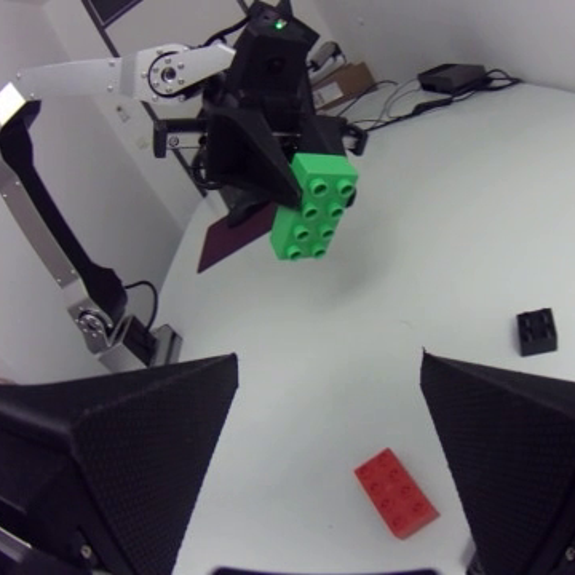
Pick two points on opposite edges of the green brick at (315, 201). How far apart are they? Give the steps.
True span ≈ 6.4 cm
Edges: (298, 258), (330, 154)
Span in the image = sqrt((330 - 298)^2 + (258 - 154)^2) = 109 px
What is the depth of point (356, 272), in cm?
45.5
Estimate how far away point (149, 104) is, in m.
2.32
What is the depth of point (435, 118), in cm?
78.4
